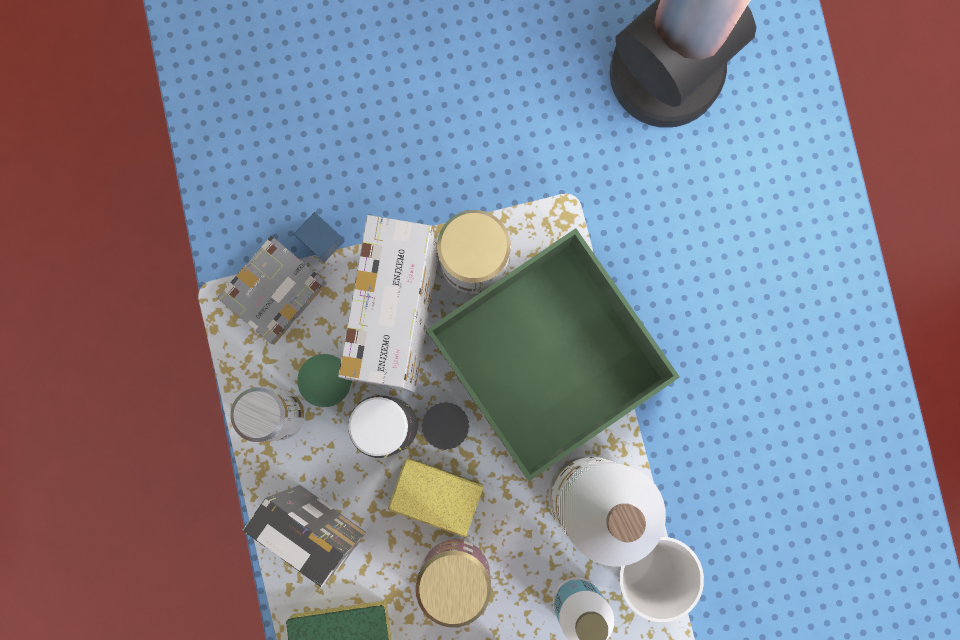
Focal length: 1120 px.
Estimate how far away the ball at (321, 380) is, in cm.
116.2
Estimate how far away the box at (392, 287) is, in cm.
103.2
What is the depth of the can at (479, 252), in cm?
112.0
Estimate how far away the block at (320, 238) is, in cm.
120.0
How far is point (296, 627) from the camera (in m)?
1.162
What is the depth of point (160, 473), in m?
2.136
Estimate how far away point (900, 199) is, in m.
2.185
